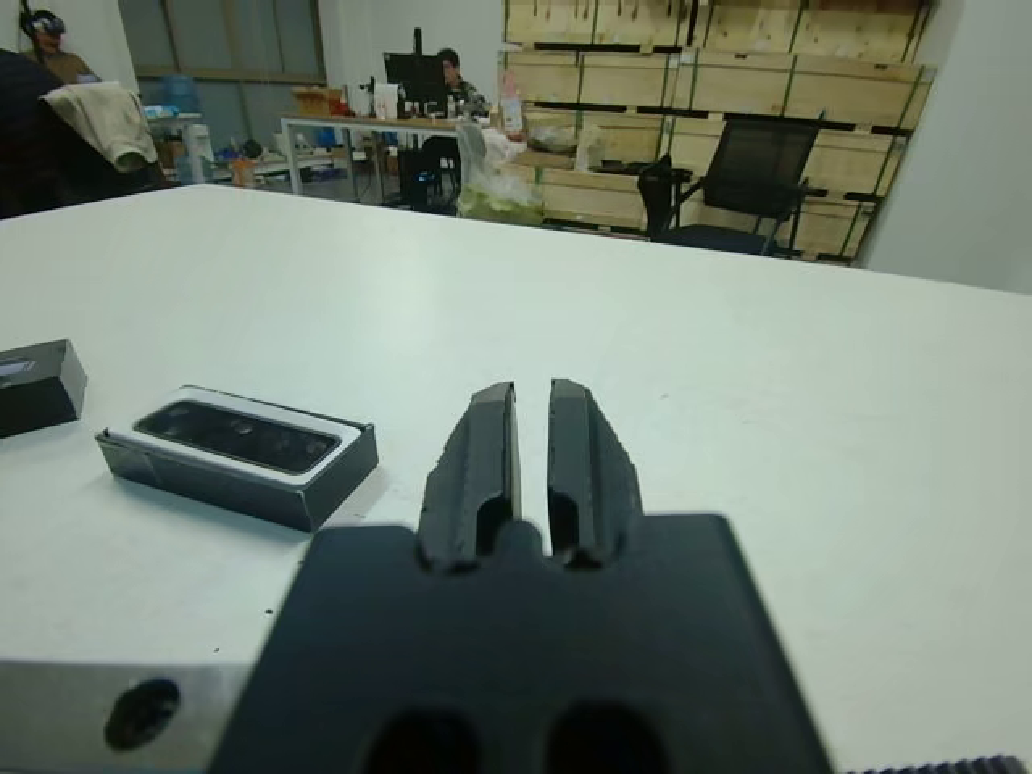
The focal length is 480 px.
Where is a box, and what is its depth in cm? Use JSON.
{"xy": [205, 444], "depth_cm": 17.7}
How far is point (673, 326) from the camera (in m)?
0.319
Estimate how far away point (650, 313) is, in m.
0.334
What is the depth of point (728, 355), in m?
0.288
